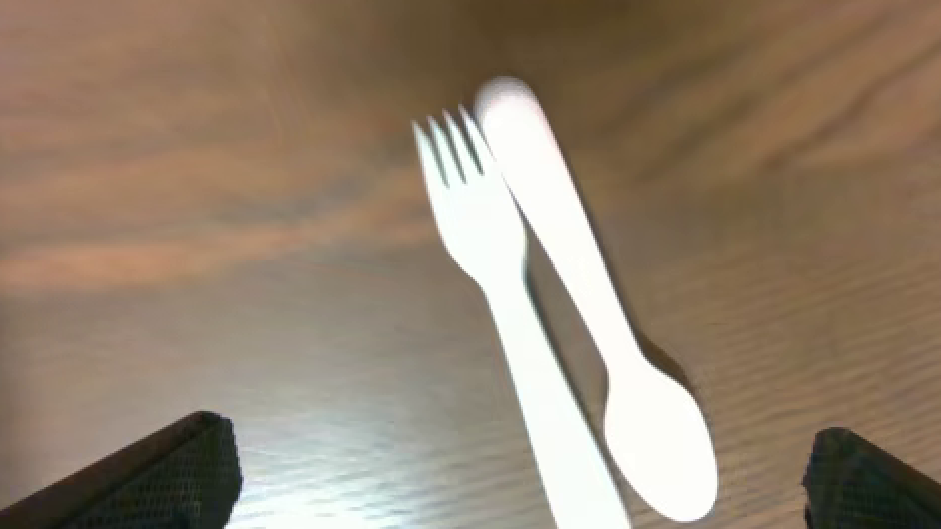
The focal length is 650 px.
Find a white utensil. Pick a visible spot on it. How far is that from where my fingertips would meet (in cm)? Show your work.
Where the fingertips would meet: at (515, 472), depth ≈ 9.5 cm
White utensil: at (653, 423), depth ≈ 22.6 cm
Forward = object depth - fingertip depth = 22.6 - 9.5 = 13.1 cm
Right of the fingertips ≈ 4.8 cm
Down from the fingertips ≈ 3.1 cm
Straight-line distance = sqrt(forward^2 + right^2 + down^2) = sqrt(13.1^2 + 4.8^2 + 3.1^2) = 14.3 cm
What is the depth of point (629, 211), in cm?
22.7
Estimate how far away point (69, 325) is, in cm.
21.2
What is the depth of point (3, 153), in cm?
21.1
